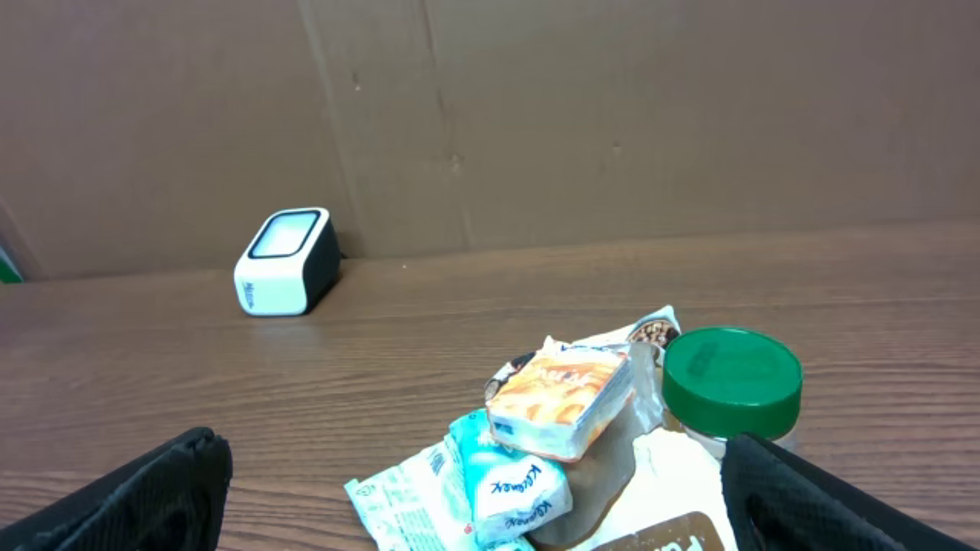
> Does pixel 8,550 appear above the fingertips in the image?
No
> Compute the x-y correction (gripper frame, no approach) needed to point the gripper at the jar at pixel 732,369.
Right: 12.3 cm; down: 7.6 cm
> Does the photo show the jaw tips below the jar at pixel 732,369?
Yes
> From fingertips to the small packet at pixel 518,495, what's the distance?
15.4 cm
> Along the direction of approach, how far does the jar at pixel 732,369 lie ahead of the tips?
13.5 cm
